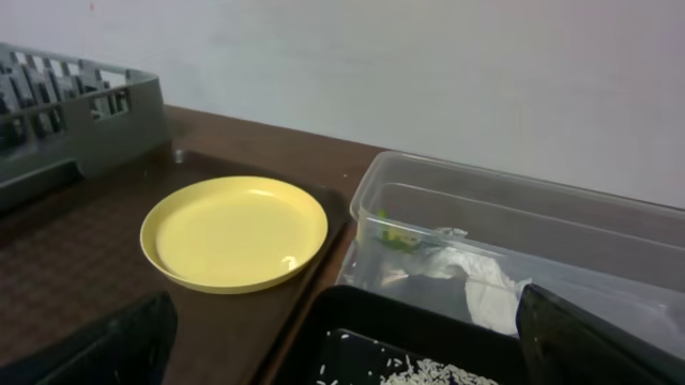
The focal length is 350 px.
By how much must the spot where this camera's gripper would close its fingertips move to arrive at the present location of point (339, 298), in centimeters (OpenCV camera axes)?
(0.1, 5.0, 17.9)

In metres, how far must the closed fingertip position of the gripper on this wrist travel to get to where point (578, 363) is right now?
0.055

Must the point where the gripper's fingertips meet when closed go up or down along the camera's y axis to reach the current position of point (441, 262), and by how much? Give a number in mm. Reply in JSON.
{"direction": "down", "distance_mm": 22}

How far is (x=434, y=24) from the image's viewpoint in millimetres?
507

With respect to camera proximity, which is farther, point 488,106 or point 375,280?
point 488,106

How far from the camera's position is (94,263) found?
32.2cm

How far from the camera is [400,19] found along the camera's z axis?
51.7cm

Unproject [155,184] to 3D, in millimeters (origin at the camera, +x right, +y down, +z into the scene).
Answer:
(-237, -9, 446)

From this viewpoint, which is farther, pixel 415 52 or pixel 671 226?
pixel 415 52

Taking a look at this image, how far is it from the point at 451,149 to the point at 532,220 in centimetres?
26.2

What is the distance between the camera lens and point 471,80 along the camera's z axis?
1.733 feet

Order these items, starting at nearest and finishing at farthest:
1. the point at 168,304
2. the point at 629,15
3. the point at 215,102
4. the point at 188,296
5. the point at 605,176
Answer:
the point at 168,304 < the point at 188,296 < the point at 629,15 < the point at 605,176 < the point at 215,102

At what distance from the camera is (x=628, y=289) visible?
34.0 cm

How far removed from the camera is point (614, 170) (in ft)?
1.737

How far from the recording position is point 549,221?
341 millimetres

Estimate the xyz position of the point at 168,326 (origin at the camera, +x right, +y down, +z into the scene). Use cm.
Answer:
(-4.7, 3.7, 9.5)

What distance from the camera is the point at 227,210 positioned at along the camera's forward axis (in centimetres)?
40.3

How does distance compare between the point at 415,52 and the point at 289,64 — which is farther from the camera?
the point at 289,64

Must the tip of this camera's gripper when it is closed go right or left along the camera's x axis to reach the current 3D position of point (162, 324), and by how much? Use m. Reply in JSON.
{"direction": "left", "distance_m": 0.047}

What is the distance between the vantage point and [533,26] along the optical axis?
1.554 feet

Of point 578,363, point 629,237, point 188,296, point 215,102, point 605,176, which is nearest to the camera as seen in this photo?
point 578,363

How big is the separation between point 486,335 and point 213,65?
0.616 meters

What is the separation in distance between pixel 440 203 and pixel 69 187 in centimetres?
44.0

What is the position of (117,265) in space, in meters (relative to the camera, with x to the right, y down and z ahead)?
(-0.208, 0.070, 0.323)

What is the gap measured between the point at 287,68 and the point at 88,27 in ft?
1.392

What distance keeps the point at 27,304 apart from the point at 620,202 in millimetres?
520

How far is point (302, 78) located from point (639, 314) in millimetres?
542
